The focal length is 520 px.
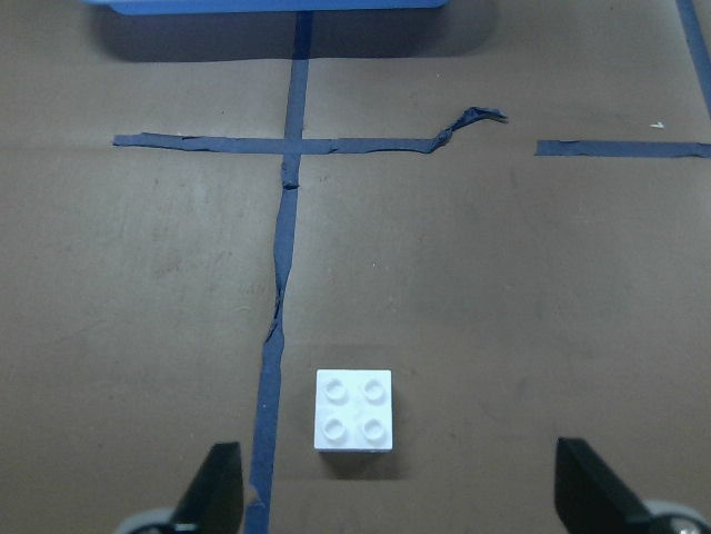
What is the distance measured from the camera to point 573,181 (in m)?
0.274

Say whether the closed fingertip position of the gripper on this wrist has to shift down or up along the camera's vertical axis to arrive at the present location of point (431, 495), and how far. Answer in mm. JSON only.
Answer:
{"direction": "down", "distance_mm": 38}

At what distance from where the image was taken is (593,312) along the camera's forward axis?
0.807ft

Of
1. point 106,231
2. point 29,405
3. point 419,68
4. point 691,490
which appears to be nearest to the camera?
point 691,490

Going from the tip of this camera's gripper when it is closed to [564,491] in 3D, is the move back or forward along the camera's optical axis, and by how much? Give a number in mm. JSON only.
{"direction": "back", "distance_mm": 21}

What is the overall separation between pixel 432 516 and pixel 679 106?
0.258 m

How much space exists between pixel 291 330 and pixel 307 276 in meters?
0.029

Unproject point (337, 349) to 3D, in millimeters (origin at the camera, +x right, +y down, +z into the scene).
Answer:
(-10, 39, 243)

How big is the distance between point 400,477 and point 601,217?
164 mm

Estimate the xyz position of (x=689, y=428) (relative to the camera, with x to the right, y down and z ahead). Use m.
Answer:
(0.145, 0.071, 0.224)

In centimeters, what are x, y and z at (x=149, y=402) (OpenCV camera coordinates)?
(-9.5, 6.2, 23.5)

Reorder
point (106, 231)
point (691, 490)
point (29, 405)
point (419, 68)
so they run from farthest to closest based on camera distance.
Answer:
point (419, 68) → point (106, 231) → point (29, 405) → point (691, 490)

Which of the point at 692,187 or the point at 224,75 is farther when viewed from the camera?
the point at 224,75

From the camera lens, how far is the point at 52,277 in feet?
0.856

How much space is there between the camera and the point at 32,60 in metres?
0.318

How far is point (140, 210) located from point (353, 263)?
0.386 ft

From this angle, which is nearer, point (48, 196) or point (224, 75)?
point (48, 196)

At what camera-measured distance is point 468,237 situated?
0.864 ft

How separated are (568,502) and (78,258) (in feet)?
0.807

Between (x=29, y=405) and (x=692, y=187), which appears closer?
(x=29, y=405)

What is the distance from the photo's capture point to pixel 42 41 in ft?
1.060

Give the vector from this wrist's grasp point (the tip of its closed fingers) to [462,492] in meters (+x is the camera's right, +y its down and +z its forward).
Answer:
(0.032, 0.037, 0.057)

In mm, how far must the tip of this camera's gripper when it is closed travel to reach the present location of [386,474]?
68

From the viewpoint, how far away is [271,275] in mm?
258

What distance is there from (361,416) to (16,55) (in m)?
0.308

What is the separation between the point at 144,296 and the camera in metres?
0.256

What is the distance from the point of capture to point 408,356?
0.789 ft
